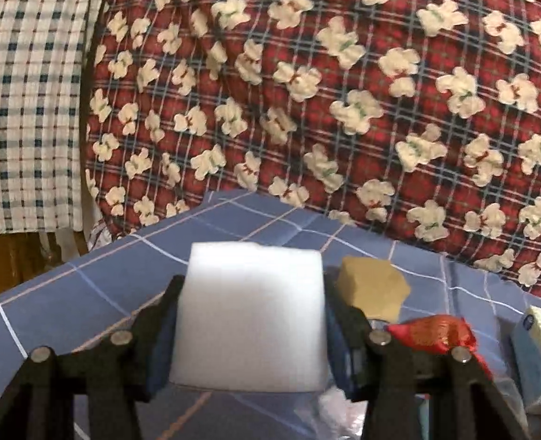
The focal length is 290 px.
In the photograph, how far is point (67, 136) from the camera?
1.883 feet

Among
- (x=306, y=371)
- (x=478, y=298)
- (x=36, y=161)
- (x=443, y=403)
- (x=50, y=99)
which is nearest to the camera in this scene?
(x=443, y=403)

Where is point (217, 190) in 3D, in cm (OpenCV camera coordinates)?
(-10.8, -6.0, 58.0)

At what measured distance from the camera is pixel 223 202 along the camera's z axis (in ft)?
1.508

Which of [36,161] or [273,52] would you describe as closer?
[273,52]

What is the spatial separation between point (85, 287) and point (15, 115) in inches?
23.72

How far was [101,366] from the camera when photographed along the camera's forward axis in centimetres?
6.0

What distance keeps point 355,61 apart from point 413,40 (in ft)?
0.318

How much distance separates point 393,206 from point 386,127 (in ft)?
0.406

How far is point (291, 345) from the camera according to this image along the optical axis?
0.305 feet

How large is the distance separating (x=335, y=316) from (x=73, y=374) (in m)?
0.085

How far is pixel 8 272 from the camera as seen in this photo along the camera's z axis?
607 millimetres

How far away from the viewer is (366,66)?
359 mm

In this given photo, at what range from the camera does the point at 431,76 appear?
32.4 cm

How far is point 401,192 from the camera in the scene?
40.9 centimetres

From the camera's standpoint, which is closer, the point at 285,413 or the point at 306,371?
the point at 306,371

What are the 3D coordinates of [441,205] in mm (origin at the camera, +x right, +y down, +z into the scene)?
(265, -20, 386)

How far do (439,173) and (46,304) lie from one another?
499 millimetres

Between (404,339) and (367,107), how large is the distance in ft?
1.038

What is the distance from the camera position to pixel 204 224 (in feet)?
1.239

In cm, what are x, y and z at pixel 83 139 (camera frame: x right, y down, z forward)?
(-49.1, -21.1, 61.9)

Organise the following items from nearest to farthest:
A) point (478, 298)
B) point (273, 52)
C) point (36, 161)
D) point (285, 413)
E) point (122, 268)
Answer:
point (285, 413), point (122, 268), point (478, 298), point (273, 52), point (36, 161)

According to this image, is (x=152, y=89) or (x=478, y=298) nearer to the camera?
(x=478, y=298)
